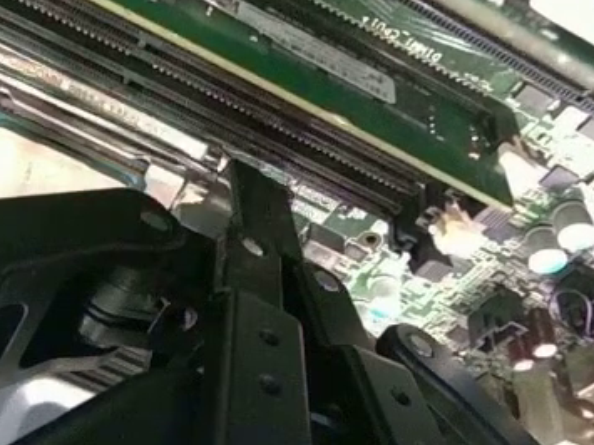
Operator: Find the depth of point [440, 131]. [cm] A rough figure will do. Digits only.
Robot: 13
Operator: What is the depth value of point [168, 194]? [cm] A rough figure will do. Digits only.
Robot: 17
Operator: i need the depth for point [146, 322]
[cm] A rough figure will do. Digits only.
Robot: 11
